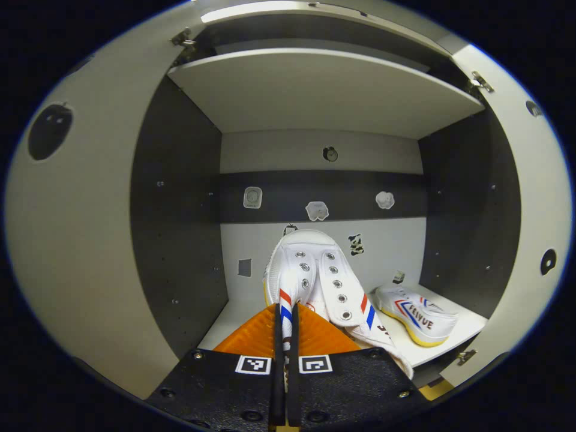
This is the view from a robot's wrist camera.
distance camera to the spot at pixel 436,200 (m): 0.345
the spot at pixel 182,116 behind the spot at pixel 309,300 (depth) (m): 0.052
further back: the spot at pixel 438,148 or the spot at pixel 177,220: spot at pixel 438,148
